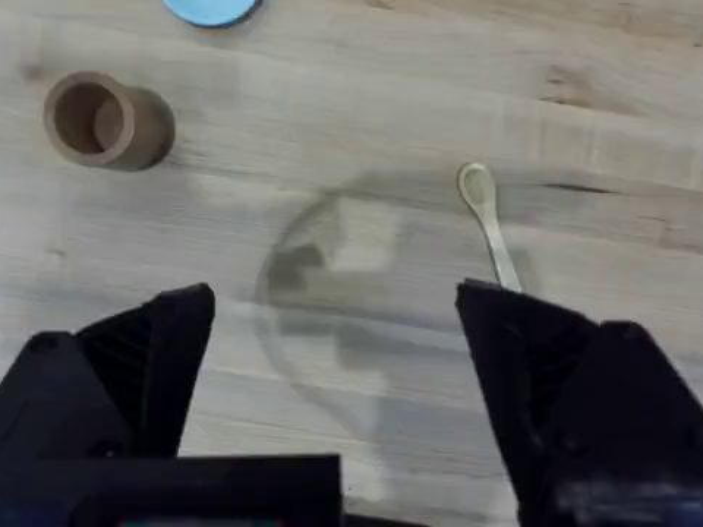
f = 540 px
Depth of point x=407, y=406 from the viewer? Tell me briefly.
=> Around 41.5 cm.
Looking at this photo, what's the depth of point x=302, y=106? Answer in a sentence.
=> That's 38.6 cm.
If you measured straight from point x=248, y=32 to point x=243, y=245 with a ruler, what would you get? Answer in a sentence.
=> My estimate is 15.3 cm.
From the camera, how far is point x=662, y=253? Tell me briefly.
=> Roughly 41.0 cm from the viewpoint.
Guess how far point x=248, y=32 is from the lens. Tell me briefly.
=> 37.8 cm or so.
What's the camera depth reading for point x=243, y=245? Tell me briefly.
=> 39.5 cm from the camera.
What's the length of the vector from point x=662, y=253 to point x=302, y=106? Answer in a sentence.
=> The distance is about 29.0 cm.
